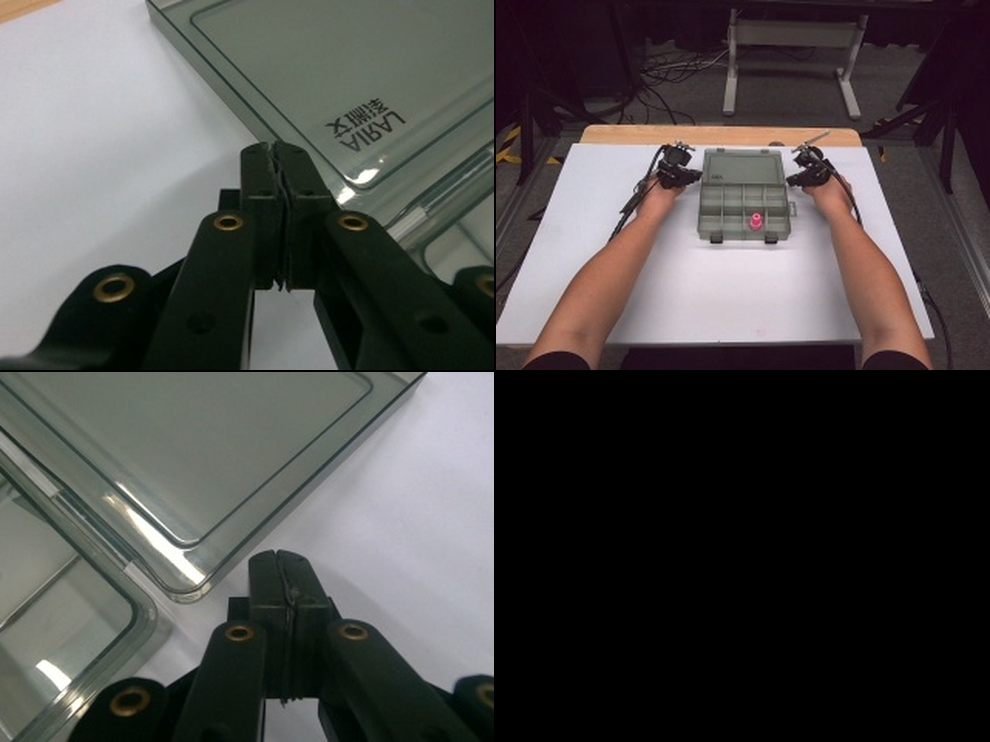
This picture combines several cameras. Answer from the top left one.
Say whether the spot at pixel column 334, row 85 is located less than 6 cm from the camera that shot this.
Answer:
No
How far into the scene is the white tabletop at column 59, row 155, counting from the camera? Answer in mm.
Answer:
124 mm
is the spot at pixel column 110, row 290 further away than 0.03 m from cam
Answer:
Yes
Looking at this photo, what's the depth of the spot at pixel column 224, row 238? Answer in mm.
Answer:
73 mm
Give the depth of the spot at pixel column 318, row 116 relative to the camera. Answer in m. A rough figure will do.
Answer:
0.12 m
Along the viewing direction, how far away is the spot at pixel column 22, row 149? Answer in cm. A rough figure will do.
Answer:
12 cm
